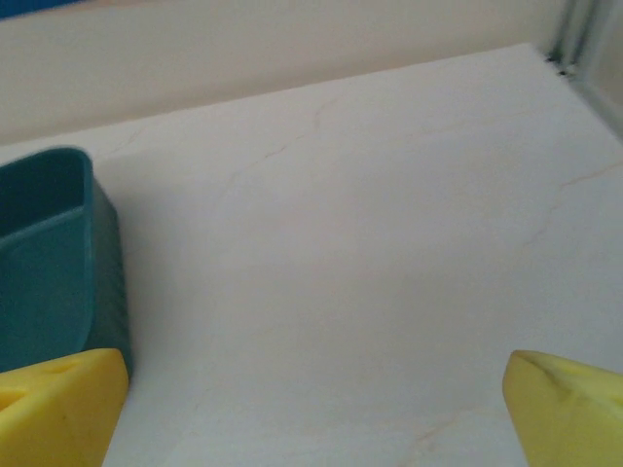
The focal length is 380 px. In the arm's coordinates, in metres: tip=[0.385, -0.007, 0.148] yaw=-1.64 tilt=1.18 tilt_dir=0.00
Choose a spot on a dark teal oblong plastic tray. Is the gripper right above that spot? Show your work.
Dark teal oblong plastic tray: pixel (63, 306)
Spot straight below the gripper: below the picture
Gap right in the picture ≈ -0.218 m
Gap up in the picture ≈ 0.112 m
Picture right, in the arm's axes = (cos(yaw), sin(yaw)) = (cos(-1.64), sin(-1.64)) = (-0.069, -0.998)
Picture up, in the arm's axes = (-sin(yaw), cos(yaw)) = (0.998, -0.069)
Move = gap right × picture right + gap up × picture up = -0.218 × (-0.069, -0.998) + 0.112 × (0.998, -0.069) = (0.127, 0.210) m
New position = tip + move = (0.385, -0.007) + (0.127, 0.210) = (0.512, 0.203) m
Distance to move = √(0.127² + 0.210²) = 0.245 m
Lined up (within 0.02 m)? 0.245 ≥ 0.02, so no
